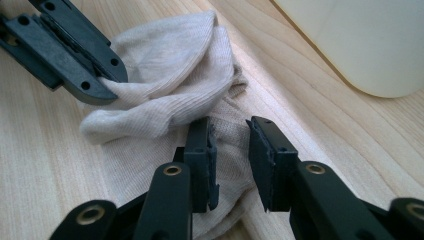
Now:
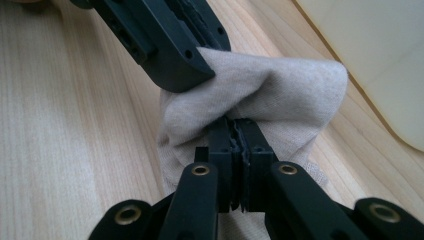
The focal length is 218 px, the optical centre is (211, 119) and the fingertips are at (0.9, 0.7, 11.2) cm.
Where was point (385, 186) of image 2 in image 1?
[339, 135]
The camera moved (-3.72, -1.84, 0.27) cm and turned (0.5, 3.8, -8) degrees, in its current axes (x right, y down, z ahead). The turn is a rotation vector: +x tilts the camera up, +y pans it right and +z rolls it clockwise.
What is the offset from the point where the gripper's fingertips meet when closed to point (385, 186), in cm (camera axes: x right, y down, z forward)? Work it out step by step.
In image 1: (339, 135)
Lens distortion: small
Corrected for the turn = (339, 135) rotated by (-0.5, -3.8, 8) degrees = (317, 152)
Parallax in x = 317 − 385 = -68 px
Pixels from centre = 317 − 211 = 106 px
Depth = (focal length × move right − pixels from centre × move ahead) / parallax = (218 × (-3.72) − 106 × 0.27) / (-68) = (-810.96 − 28.62) / (-68) = -839.58 / (-68) = 12.3 cm
Right of the camera = (x − centre x) × depth / focal length = (385 − 211) × 12.3 / 218 = 9.8 cm
Down from the camera = (y − centre y) × depth / focal length = (186 − 119) × 12.3 / 218 = 3.8 cm
Offset = (right, down, depth) − fingertips = (9.8, 3.8, 12.3) − (0.9, 0.7, 11.2) = (8.9, 3.1, 1.1) cm
Would closing now pinch that exact spot? no
